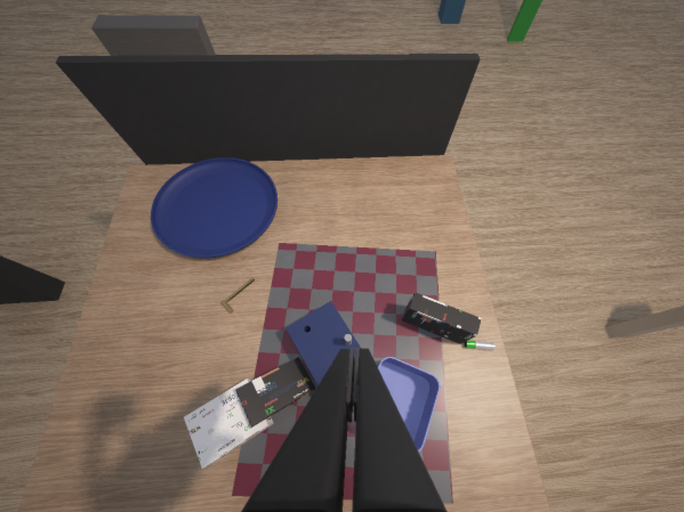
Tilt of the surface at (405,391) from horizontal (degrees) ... 0
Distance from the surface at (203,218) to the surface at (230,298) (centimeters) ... 19.9
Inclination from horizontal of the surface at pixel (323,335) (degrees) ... 0
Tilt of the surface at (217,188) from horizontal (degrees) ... 0
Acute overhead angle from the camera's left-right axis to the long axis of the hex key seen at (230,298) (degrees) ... 45
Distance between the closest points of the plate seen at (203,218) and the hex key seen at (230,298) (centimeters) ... 6.1
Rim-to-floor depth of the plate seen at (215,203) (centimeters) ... 1.7
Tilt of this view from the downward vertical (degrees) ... 27
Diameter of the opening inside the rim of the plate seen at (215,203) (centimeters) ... 24.7
